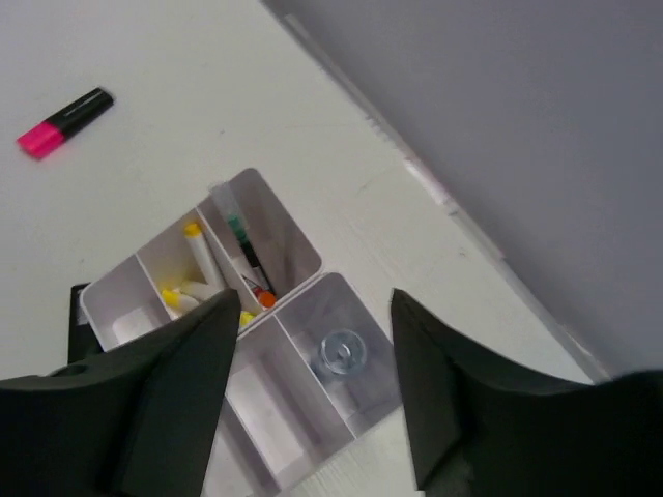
whats closer to the camera the spot at (293, 239) or the spot at (426, 345) spot at (426, 345)
whats closer to the camera the box seen at (311, 260) or the spot at (149, 33) box seen at (311, 260)
whats closer to the camera the spot at (344, 109) or the spot at (343, 261) spot at (343, 261)
whats closer to the camera the spot at (284, 211) or the spot at (467, 294) spot at (284, 211)
For the log: distance between the box seen at (311, 260) and the spot at (344, 109)? Measure in inches. 12.1
In three-dimensional space, how far apart are the spot at (467, 294) and the spot at (149, 33)? Measure in inches. 19.8
